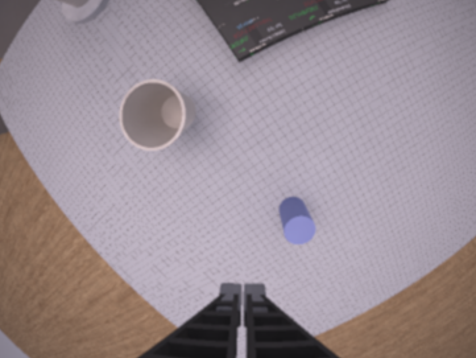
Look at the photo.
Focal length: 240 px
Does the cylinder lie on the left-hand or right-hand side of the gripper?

Right.

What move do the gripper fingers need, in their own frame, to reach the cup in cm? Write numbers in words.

Twelve centimetres left, eleven centimetres up, twenty-two centimetres forward.

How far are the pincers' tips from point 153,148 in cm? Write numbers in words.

Nineteen centimetres.

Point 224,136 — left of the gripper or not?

Yes.

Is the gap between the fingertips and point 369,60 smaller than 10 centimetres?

No.

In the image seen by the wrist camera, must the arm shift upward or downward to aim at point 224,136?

Up.

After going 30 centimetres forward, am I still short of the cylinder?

No.

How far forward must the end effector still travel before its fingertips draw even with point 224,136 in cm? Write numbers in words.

Twenty-five centimetres.

